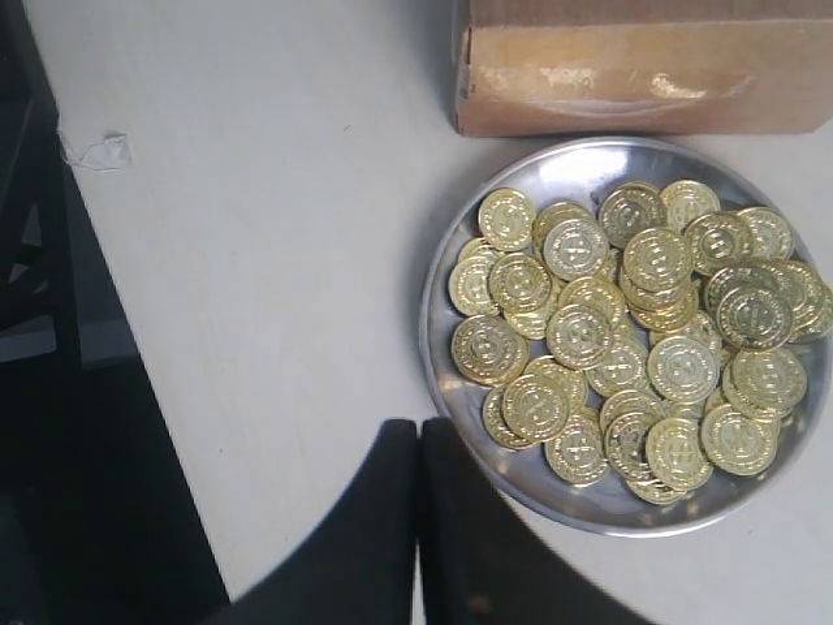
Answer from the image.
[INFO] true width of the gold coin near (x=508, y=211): 3.0 centimeters
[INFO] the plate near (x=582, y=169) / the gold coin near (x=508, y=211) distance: 4.8 centimeters
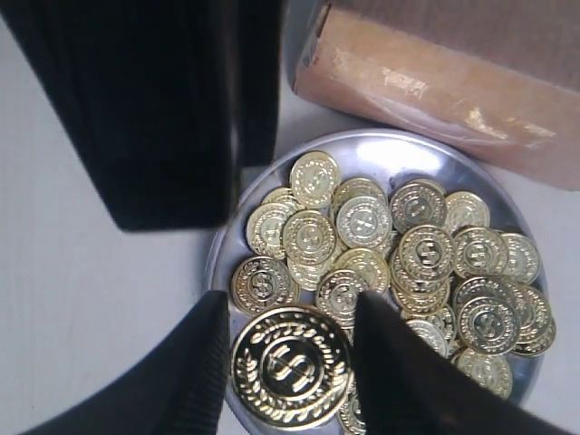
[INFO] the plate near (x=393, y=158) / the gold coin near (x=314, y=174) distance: 5.2 centimeters
